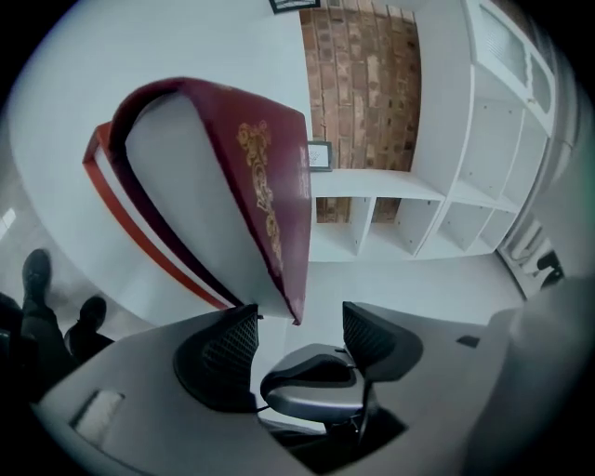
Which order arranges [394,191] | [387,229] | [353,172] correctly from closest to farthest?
1. [394,191]
2. [353,172]
3. [387,229]

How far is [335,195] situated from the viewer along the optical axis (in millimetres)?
373

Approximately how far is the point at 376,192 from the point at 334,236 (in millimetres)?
303

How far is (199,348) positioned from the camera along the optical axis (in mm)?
35

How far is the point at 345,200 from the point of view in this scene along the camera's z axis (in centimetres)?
69.2

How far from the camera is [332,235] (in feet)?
2.047

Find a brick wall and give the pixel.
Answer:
(363,84)

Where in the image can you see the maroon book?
(232, 186)

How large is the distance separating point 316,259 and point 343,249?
11.8cm

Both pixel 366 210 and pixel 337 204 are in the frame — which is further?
pixel 337 204

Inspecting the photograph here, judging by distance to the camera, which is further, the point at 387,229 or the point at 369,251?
the point at 387,229

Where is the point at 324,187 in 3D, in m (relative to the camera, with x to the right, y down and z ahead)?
(0.075, -0.138, 0.391)

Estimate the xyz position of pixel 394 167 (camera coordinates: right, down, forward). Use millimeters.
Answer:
(447, -314, 546)

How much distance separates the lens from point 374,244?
1.857ft

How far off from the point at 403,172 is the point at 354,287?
621mm

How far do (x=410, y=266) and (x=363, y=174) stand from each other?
701 mm

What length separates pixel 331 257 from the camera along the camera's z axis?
0.537 metres

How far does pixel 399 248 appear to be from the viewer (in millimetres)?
526

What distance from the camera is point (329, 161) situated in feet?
1.577
